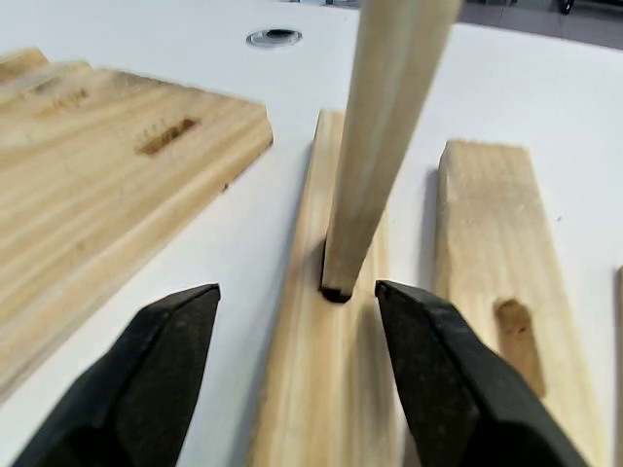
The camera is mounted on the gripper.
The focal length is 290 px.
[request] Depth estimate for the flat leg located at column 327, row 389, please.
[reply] about 0.084 m
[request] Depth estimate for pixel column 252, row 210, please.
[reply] about 0.150 m
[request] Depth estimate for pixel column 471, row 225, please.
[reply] about 0.117 m
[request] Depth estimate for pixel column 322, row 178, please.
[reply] about 0.137 m
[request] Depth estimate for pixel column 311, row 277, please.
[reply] about 0.105 m
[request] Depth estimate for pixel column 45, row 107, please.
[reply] about 0.181 m
